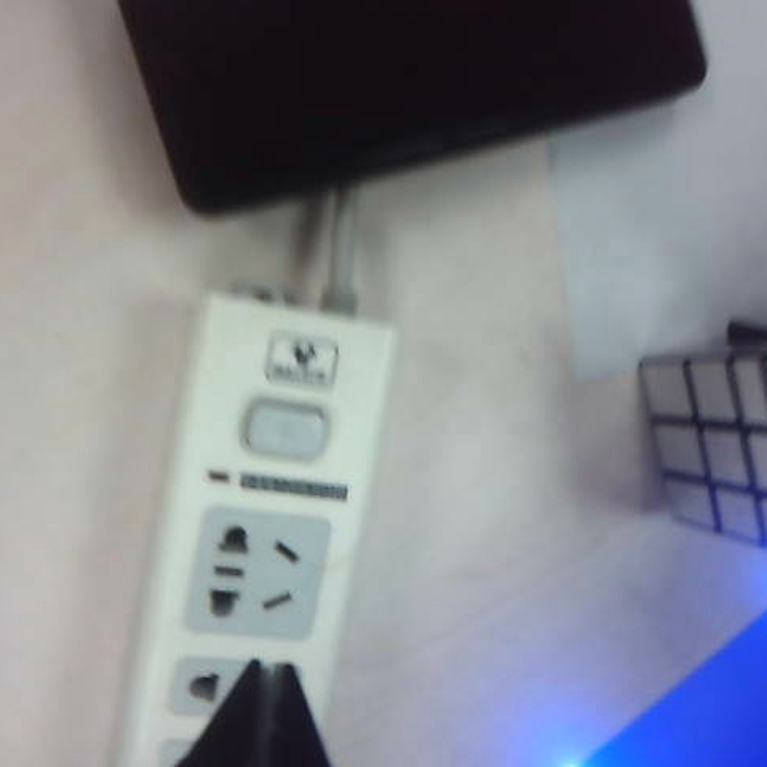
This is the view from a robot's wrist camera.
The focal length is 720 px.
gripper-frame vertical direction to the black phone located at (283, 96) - up
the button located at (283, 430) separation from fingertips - 10.3 centimeters
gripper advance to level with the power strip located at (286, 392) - 10.3 centimeters
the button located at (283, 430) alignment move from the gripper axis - 0.7 centimeters to the left / 2.5 centimeters down
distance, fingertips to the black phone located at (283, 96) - 15.5 centimeters
